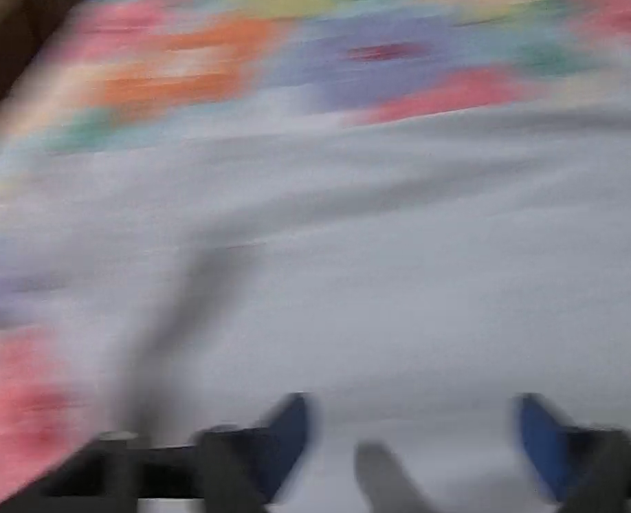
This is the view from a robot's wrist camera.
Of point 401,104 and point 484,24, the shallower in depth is point 401,104.
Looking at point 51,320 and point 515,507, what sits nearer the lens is point 515,507.
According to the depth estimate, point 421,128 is twelve inches from the camera.
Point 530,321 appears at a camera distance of eight inches.
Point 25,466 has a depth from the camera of eight inches.
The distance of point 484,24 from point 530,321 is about twelve inches.
